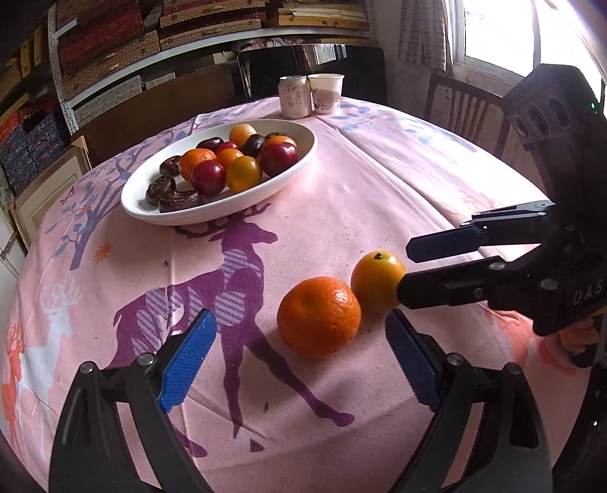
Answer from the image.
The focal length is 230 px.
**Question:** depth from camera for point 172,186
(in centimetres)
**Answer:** 23.4 cm

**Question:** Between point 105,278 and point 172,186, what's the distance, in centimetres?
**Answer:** 13.0 cm

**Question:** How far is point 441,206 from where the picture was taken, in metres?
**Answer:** 0.204 m

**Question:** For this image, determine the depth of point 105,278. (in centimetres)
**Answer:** 17.7 cm

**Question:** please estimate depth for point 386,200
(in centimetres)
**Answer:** 21.8 cm

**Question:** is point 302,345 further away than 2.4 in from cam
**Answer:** yes

